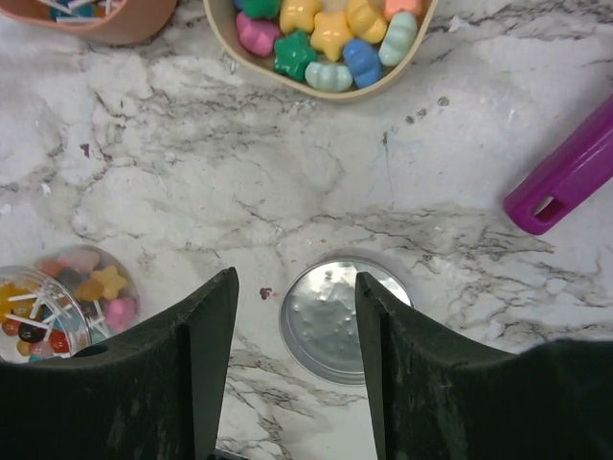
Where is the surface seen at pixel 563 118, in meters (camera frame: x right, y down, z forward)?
(0.130, -0.058, 0.189)

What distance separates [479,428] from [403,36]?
169 millimetres

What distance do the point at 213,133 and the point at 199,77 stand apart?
3.3cm

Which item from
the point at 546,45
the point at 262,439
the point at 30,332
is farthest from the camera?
the point at 262,439

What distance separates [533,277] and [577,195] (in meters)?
0.057

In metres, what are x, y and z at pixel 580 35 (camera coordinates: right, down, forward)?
(0.131, -0.095, 0.179)

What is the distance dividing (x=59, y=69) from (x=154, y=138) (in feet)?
0.250

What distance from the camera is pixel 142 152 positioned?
0.786 ft

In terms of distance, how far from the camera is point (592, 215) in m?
0.197

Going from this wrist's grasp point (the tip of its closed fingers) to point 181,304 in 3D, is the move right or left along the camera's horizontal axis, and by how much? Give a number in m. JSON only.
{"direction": "left", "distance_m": 0.032}

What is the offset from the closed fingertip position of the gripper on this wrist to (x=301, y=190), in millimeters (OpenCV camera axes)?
(1, -45, 76)

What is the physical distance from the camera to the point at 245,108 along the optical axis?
0.220m

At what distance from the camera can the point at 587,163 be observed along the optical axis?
0.544 feet

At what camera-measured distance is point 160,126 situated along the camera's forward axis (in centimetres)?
23.3

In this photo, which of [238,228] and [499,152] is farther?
[238,228]

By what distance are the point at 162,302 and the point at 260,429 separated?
0.118 meters

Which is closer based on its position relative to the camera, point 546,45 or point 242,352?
point 546,45

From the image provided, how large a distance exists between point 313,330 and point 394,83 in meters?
0.157

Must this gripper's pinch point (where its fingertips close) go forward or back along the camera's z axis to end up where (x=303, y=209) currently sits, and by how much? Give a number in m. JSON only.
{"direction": "forward", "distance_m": 0.079}

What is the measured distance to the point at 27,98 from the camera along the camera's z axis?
24.6 cm

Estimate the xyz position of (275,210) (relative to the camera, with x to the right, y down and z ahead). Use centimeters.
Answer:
(-2.1, -1.4, 23.2)

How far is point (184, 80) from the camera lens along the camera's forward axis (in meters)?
0.223

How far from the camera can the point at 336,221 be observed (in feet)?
0.740

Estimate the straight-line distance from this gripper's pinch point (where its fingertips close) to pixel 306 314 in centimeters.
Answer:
10.2

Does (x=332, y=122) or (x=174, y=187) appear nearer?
(x=332, y=122)

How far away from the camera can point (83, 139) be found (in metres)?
0.245

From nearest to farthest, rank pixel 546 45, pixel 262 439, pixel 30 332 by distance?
pixel 546 45 < pixel 30 332 < pixel 262 439
